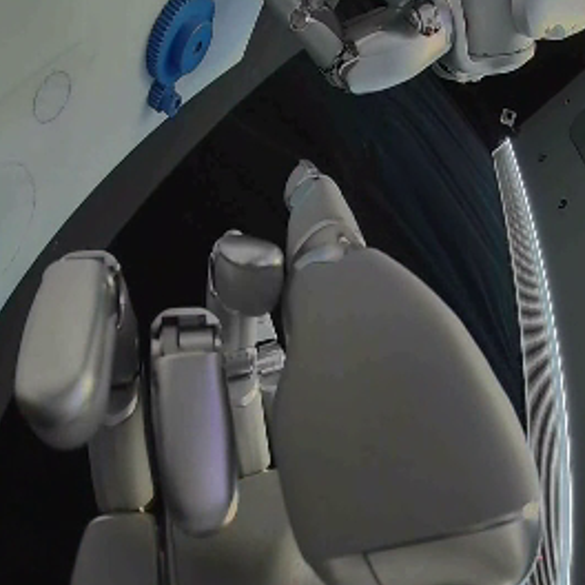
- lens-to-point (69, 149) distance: 14.3 cm.
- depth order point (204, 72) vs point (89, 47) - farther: Point (204, 72).
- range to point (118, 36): 12.7 cm.
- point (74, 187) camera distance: 16.6 cm.
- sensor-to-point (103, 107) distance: 15.2 cm.
